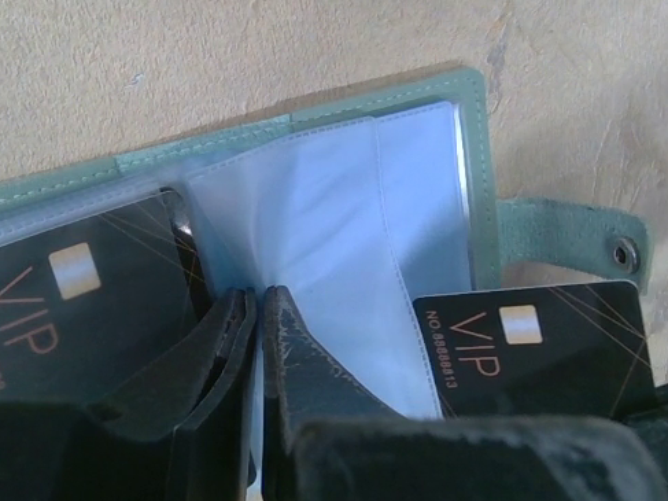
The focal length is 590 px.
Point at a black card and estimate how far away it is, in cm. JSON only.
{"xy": [537, 352], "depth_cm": 14.5}
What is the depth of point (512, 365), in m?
0.148
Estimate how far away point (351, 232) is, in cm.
15.2
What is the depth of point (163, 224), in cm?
13.4
